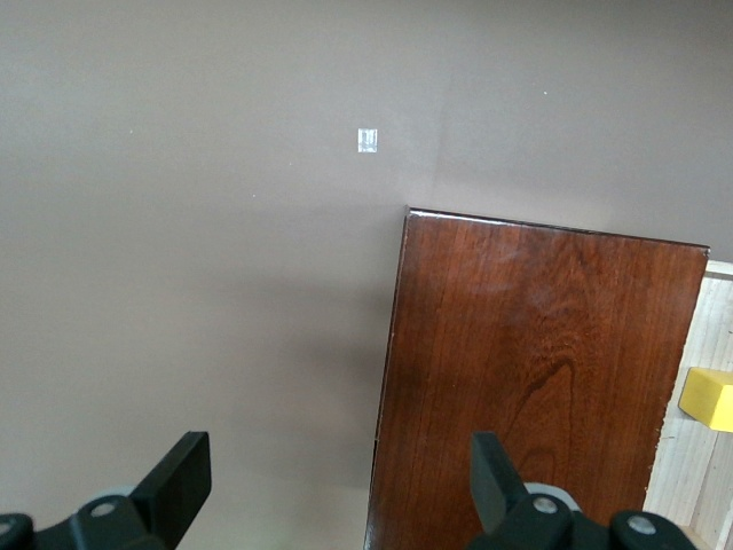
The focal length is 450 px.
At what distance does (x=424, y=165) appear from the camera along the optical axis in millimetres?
573

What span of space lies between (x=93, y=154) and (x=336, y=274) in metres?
0.364

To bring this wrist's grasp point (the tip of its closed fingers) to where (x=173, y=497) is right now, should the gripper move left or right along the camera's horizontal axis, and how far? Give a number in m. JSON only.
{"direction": "left", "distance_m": 0.045}

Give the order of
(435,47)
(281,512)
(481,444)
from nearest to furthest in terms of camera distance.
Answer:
(481,444)
(435,47)
(281,512)

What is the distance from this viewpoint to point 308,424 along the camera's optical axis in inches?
25.43

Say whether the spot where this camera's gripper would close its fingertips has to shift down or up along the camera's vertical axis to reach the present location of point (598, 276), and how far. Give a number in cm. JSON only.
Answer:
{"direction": "up", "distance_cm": 6.5}

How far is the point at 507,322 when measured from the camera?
0.389m

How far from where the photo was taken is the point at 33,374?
2.148 feet

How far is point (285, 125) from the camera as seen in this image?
572 mm

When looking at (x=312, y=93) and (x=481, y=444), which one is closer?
(x=481, y=444)

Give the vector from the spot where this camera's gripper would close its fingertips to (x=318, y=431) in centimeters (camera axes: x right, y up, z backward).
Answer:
(-6.4, -15.9, -48.3)

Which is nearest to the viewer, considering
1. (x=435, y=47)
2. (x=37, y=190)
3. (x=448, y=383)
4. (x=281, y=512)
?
(x=448, y=383)

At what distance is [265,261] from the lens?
607 millimetres

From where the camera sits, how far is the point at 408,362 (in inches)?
15.75

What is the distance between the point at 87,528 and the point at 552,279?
1.181ft

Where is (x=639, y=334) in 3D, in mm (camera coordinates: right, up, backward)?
(235, -47, -385)

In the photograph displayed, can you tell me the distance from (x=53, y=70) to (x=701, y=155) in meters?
0.837

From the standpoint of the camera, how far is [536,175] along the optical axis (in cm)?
56.7

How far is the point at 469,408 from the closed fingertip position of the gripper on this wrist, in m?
0.267

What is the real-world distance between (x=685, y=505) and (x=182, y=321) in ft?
2.216

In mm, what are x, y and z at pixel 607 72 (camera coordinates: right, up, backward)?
(292, 254, -540)

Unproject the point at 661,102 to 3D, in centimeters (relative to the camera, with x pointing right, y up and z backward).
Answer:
(36.0, 21.9, -54.3)

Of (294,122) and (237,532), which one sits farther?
(237,532)

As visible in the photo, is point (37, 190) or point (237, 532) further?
point (237, 532)

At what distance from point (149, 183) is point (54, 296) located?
0.221 metres

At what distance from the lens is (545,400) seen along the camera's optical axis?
0.400m

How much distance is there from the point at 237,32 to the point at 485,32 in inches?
12.13
